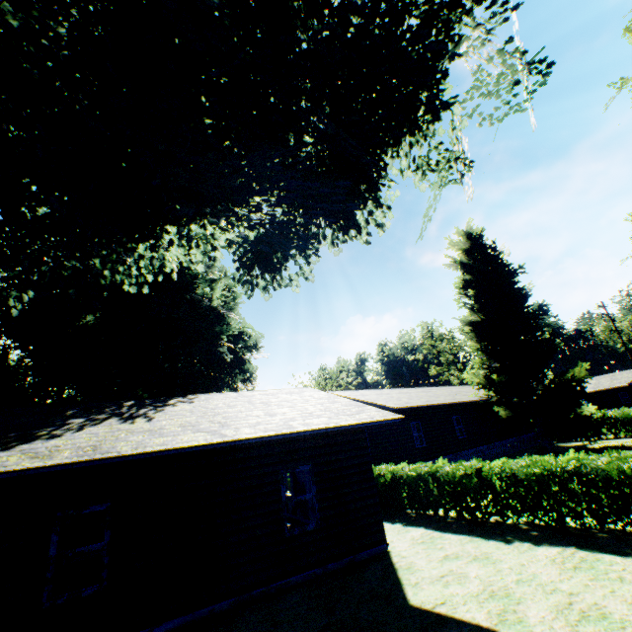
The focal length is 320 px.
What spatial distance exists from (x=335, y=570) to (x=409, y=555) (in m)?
2.09

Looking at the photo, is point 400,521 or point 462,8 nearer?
point 462,8

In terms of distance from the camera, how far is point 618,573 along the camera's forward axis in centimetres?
623

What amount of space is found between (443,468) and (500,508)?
203cm

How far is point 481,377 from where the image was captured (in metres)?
25.3

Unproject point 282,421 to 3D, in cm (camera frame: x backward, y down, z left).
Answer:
(-919, 306, 96)

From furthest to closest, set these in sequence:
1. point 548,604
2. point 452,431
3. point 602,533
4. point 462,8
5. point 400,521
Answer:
point 452,431 → point 400,521 → point 462,8 → point 602,533 → point 548,604

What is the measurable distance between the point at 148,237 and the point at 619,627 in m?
11.8

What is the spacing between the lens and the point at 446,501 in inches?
475

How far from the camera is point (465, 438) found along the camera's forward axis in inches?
941

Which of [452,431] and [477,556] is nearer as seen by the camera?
[477,556]

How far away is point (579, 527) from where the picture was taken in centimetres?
878

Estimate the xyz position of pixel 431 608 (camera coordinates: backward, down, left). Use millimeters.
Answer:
(-6043, 5599, -2200)

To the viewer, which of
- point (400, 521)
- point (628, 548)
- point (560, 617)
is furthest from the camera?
point (400, 521)

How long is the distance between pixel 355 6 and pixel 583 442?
33.8m

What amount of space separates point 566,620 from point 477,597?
1494mm

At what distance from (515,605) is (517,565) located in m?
1.84

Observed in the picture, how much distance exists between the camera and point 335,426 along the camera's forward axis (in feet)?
28.6

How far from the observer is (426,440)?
838 inches

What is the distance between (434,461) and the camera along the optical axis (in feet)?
69.1

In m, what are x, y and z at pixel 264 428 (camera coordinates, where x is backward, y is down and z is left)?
(-8.45, 3.00, 1.39)

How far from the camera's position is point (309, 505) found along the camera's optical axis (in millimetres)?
13625

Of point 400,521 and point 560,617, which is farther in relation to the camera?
point 400,521
